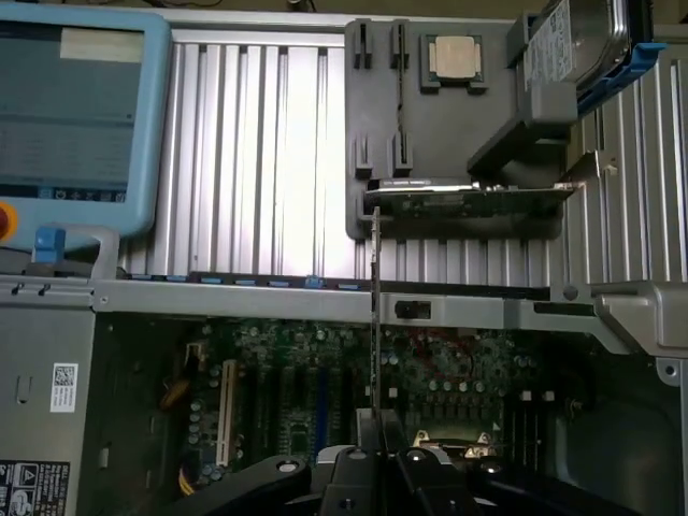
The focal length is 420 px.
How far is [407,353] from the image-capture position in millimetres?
378

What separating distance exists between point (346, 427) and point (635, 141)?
1.313 feet

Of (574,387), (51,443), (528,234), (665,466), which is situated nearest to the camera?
(51,443)

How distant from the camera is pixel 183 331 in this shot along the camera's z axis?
36.5cm

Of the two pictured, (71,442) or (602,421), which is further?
(602,421)

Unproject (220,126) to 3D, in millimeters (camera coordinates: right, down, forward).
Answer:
(-120, -134, 412)

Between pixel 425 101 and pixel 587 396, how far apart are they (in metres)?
0.30

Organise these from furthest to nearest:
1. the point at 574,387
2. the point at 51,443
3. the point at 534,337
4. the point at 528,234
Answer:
the point at 528,234, the point at 534,337, the point at 574,387, the point at 51,443

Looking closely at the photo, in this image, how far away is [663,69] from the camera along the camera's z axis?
0.43 m

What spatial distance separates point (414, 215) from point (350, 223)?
65mm

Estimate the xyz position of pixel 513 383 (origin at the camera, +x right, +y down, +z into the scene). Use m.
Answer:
(0.152, 0.108, 0.377)

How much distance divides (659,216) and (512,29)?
0.769 feet

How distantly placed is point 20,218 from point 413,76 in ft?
1.24

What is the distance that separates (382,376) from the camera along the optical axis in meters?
0.37

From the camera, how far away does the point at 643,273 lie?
40.8cm

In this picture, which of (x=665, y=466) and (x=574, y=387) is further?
(x=574, y=387)

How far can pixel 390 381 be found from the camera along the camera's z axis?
375 mm

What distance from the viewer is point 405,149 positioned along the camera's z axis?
38.6 centimetres

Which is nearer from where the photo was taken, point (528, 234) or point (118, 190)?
point (118, 190)

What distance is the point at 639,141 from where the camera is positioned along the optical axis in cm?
42.4

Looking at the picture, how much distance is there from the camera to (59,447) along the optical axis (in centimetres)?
22.2

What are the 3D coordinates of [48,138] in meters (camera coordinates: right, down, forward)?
(-0.263, -0.112, 0.375)

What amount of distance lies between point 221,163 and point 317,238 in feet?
0.39
